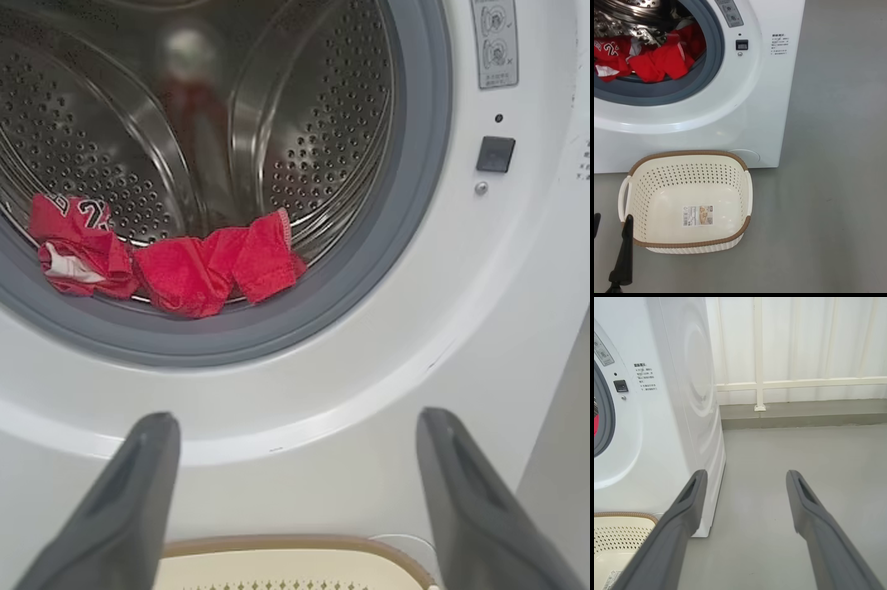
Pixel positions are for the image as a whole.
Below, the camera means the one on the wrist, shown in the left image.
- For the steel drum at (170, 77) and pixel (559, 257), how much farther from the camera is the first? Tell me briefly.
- Roughly 0.280 m farther from the camera.
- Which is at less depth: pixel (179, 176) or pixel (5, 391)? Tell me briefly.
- That would be pixel (5, 391).
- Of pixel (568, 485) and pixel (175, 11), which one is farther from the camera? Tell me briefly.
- It would be pixel (568, 485).
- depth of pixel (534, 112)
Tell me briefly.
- It's about 0.409 m away.
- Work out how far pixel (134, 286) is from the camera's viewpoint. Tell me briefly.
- I'd say 0.508 m.
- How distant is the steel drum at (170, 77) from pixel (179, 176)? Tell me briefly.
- roughly 0.107 m
